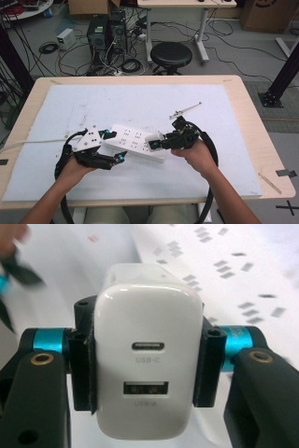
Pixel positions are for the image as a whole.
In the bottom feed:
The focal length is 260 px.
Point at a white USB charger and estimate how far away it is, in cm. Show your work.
Position in the image: (143, 307)
Opposite edges: (97, 351), (198, 351)
Span in the image = 198 - 97 = 101 px
Actual span: about 3.3 cm
Distance from the camera = focal length * actual span / span in the image = 260 * 3.3 / 101 = 8.5 cm
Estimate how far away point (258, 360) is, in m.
0.076
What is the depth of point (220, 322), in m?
0.178
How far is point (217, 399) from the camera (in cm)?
15.6
